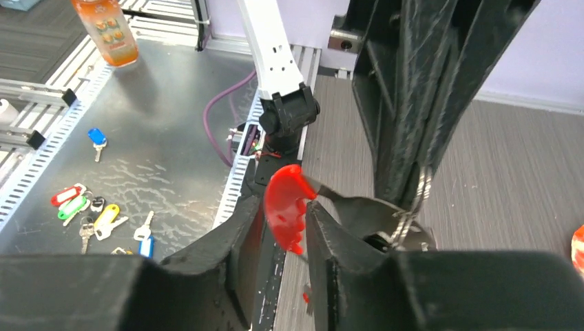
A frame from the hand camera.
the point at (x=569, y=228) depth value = 52.8 centimetres.
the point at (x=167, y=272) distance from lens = 4.3 centimetres.
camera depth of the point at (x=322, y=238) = 9.4 centimetres.
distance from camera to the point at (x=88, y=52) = 71.3 centimetres.
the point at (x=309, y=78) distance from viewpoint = 69.8 centimetres.
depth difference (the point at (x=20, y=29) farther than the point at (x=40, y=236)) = 150.6 centimetres.
